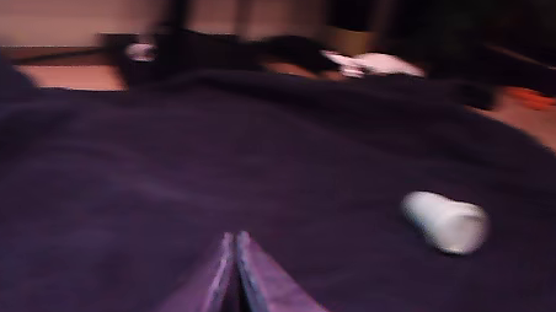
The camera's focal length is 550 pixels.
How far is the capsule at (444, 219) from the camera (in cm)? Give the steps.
Real span ≈ 3.3 cm
Opposite edges: (436, 248), (450, 199)
Span in the image = sqrt((450 - 436)^2 + (248 - 199)^2) = 51 px
Depth = focal length * real span / span in the image = 550 * 3.3 / 51 = 35.6 cm
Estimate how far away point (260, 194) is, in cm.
40.5
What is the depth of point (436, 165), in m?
0.468
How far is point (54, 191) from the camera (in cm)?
37.9
